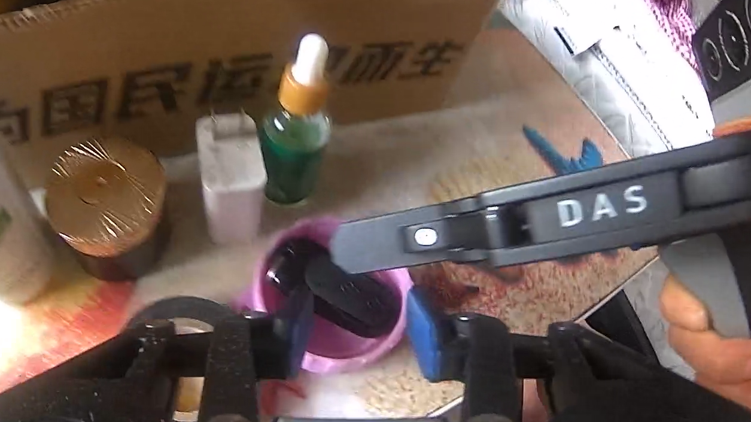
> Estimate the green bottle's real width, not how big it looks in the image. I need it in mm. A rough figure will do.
~31 mm
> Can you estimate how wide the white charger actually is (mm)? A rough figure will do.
~29 mm
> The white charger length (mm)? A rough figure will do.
~64 mm
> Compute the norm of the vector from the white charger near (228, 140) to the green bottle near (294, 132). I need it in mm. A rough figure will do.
~31 mm
